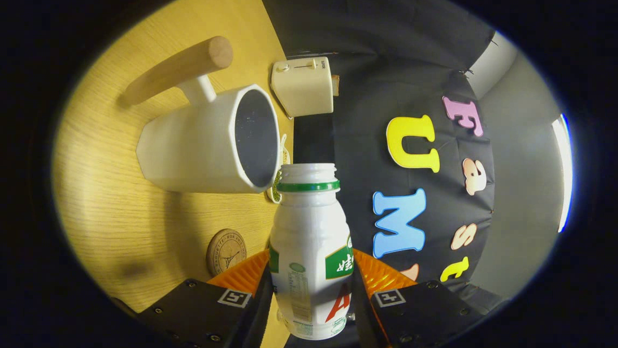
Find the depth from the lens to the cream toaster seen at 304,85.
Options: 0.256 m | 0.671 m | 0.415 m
0.415 m
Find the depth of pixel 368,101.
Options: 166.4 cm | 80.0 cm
80.0 cm
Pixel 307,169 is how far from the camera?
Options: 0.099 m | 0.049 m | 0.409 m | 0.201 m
0.099 m
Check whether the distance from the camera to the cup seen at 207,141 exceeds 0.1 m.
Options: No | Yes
No
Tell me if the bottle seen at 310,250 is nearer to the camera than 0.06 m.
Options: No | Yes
No
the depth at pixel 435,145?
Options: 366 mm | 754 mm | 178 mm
754 mm
